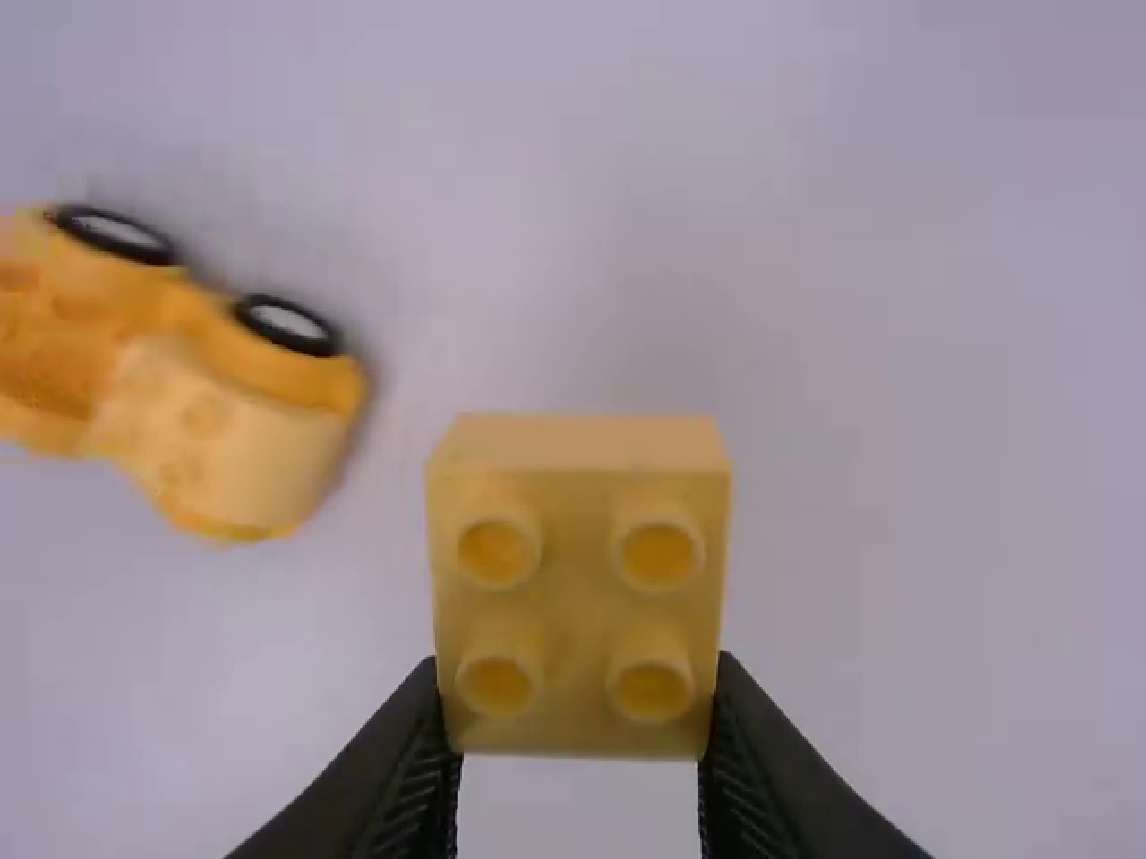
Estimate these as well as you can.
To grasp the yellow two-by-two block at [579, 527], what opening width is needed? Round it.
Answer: Roughly 3 centimeters.
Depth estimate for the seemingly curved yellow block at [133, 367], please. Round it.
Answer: Roughly 16 centimeters.
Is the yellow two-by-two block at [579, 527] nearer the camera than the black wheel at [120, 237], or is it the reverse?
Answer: The yellow two-by-two block.
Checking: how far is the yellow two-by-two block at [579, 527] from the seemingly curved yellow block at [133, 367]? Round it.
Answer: Roughly 13 centimeters.
